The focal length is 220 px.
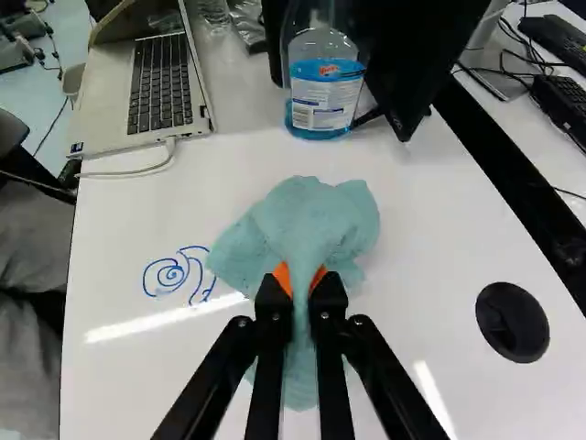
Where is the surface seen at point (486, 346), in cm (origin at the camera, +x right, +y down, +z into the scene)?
(20.7, 13.2, 24.0)

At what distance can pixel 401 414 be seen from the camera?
0.082 meters

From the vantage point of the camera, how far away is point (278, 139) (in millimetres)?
356

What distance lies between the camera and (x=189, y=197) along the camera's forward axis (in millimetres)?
307

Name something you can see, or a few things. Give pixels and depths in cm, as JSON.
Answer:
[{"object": "round black grommet", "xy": [517, 324], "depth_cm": 24.8}, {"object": "open laptop", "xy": [114, 114], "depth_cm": 34.7}]

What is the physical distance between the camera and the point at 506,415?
21.3cm

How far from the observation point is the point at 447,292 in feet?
0.865

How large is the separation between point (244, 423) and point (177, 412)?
173 mm

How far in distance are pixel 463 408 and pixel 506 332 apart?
99 millimetres

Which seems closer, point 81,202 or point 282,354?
point 282,354

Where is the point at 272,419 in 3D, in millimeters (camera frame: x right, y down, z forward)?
(-11, 71, 80)

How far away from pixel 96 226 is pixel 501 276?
0.525 m

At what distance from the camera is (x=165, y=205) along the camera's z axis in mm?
299

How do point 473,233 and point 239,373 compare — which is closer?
point 239,373

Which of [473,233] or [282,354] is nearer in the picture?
[282,354]

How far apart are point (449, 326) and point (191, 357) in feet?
0.937

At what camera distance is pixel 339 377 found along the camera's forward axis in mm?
95

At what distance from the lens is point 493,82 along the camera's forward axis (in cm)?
41.1
